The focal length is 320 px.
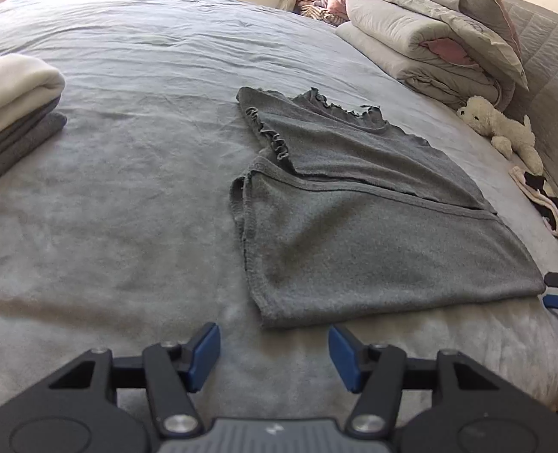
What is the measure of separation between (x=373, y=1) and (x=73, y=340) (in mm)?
1295

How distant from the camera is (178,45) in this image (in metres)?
0.462

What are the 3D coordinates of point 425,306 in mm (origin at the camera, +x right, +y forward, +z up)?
(104, 204, -54)

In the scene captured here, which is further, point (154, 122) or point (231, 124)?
point (231, 124)

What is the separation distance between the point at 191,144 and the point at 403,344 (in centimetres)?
22.3

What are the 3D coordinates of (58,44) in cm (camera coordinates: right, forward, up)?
(-35.6, 36.7, 31.0)

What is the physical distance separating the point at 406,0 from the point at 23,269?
120.2 centimetres

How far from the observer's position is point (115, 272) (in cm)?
15.7

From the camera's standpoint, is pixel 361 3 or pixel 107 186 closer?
pixel 107 186

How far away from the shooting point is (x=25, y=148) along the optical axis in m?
0.187

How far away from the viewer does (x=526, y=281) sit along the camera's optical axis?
29.2 cm

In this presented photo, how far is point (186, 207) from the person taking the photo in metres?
0.209

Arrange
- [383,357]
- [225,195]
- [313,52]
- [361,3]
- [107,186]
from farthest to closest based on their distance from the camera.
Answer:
[361,3] > [313,52] > [225,195] > [107,186] > [383,357]

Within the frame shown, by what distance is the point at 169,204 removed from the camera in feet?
0.672

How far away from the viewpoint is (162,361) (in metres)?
0.084

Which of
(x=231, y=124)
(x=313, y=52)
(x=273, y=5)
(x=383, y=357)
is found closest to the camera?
(x=383, y=357)

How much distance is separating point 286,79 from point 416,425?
505 millimetres

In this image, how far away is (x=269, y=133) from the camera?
27.7 cm

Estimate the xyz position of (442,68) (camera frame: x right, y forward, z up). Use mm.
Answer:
(488, 790, 487)

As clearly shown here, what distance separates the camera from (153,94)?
31.0cm

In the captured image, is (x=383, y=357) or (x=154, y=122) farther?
(x=154, y=122)

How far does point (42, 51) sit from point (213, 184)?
42.0 cm

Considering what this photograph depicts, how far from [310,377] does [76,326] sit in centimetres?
12.0
